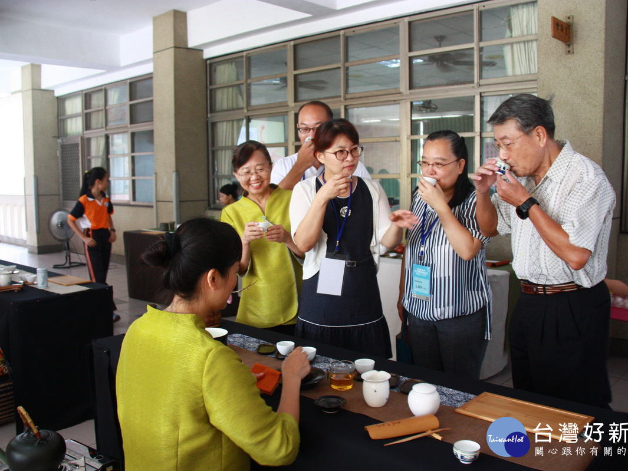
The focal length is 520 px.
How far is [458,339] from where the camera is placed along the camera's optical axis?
1.96 m

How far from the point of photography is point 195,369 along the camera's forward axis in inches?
46.8

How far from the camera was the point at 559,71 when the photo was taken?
3.74 m

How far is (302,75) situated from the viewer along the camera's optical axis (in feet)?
19.8

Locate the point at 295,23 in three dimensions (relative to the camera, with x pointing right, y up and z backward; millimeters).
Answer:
(-214, 2393, -5831)

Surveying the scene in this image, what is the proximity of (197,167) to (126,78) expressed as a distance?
230cm

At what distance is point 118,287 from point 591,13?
5835 mm

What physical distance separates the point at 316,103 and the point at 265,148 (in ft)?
1.38

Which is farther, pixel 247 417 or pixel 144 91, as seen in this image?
pixel 144 91

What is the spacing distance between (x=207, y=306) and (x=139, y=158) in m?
7.43

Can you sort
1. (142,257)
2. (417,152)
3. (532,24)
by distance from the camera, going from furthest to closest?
(417,152) → (532,24) → (142,257)

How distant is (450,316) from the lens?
6.41 feet

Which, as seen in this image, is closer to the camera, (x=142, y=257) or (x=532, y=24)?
(x=142, y=257)

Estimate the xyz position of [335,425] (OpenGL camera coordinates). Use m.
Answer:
(0.06, -0.50, -1.34)

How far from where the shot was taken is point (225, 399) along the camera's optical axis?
1.17m

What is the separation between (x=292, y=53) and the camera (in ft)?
19.7

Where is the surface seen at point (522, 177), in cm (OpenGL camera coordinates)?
(79, 22, -196)

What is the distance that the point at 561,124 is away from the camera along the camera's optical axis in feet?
12.3

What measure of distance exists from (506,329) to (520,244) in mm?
1941

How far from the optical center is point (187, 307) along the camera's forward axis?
4.42ft

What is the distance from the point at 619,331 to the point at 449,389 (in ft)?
10.1

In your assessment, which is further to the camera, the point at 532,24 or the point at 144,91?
the point at 144,91

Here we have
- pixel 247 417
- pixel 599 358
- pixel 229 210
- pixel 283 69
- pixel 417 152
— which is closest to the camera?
pixel 247 417
